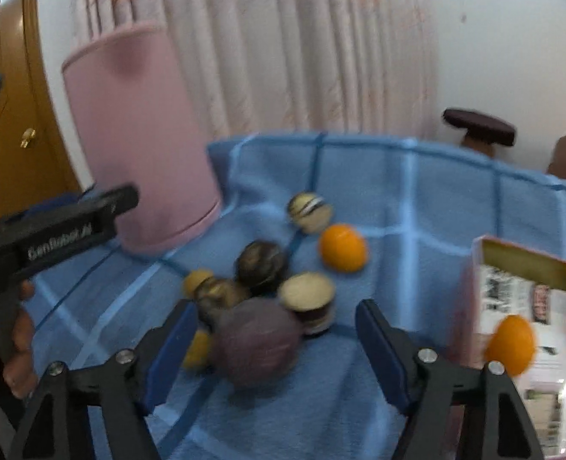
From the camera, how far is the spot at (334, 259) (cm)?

19 centimetres

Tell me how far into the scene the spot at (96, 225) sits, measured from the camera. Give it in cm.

10 centimetres

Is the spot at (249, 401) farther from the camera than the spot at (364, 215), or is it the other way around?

the spot at (364, 215)

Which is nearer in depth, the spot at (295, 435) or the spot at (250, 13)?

the spot at (295, 435)

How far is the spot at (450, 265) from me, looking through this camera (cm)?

18 centimetres

